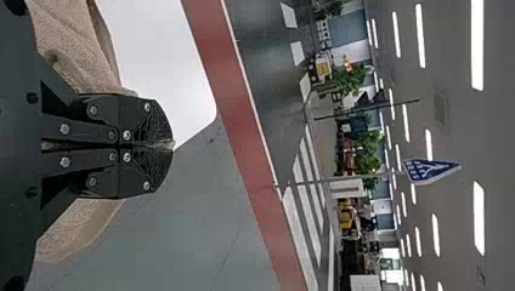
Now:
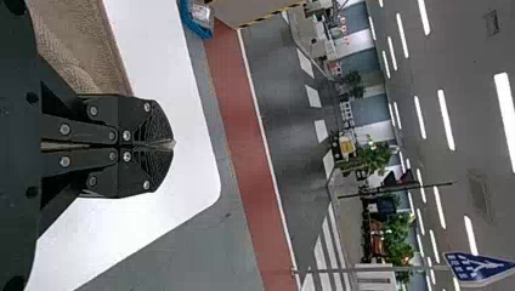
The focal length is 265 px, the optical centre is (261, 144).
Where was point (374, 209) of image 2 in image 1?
[348, 129]
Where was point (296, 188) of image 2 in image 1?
[276, 112]
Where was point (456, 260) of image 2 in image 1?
[412, 165]
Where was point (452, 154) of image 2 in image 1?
[421, 71]
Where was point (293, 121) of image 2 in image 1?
[269, 44]
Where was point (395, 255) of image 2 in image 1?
[364, 168]
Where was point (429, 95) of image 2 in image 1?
[407, 10]
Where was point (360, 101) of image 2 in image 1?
[337, 19]
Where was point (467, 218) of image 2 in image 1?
[427, 131]
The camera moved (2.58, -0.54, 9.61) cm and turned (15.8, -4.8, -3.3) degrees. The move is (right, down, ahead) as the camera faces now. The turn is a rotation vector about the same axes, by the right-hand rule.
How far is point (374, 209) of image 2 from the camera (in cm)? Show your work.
Match in image 1: (348, 129)
Lens distortion: small
Without the rotation = (348, 129) rotated by (-15.8, 4.8, 3.3) degrees = (375, 210)
Parallax in x = 375 − 374 = 1 px, too small to triangulate
Depth ≈ 1300.6 cm
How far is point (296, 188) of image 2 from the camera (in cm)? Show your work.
Match in image 1: (276, 112)
Lens distortion: small
Without the rotation = (276, 112) rotated by (-15.8, 4.8, 3.3) degrees = (298, 187)
Parallax in x = 298 − 296 = 2 px, too small to triangulate
Depth ≈ 393.1 cm
